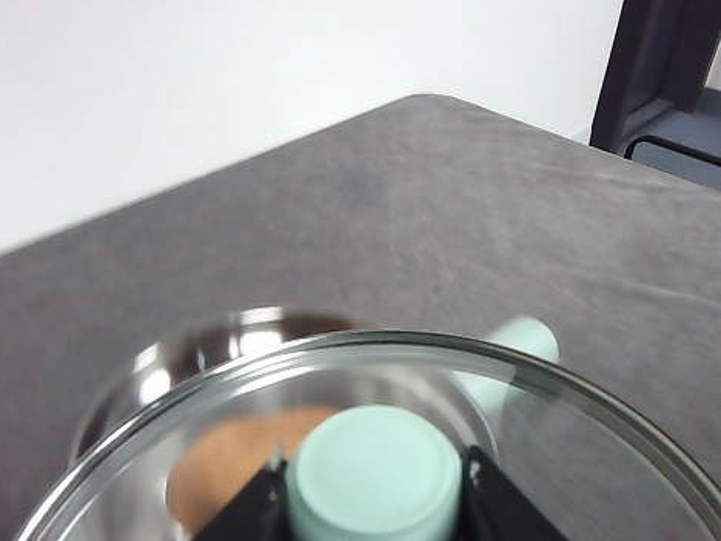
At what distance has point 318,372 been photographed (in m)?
0.191

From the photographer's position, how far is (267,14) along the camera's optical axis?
0.713 meters

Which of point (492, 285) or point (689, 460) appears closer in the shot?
point (689, 460)

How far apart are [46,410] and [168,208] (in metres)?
0.263

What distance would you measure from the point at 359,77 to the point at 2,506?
0.621m

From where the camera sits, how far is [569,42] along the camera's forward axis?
4.013 feet

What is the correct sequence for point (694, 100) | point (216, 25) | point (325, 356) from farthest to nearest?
point (694, 100)
point (216, 25)
point (325, 356)

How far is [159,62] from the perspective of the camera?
0.642 metres

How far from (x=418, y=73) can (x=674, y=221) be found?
1.291ft

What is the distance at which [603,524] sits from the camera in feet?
0.548

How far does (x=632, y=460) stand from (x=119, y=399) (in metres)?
0.203

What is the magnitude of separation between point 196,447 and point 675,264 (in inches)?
22.37

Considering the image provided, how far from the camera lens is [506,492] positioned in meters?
0.099

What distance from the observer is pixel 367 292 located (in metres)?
0.579

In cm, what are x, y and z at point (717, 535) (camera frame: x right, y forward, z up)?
(7.5, 14.4, -5.6)

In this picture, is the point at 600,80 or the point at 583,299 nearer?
the point at 583,299

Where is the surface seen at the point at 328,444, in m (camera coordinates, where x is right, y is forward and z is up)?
(-0.005, 0.115, -0.029)

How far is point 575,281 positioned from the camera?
0.608 metres

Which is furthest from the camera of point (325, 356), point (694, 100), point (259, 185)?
point (694, 100)

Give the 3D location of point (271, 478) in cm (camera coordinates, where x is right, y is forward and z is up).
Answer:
(-1.4, 10.7, -3.2)

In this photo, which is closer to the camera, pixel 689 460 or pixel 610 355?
pixel 689 460

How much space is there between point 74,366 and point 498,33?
799mm

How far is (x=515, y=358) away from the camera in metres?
0.184
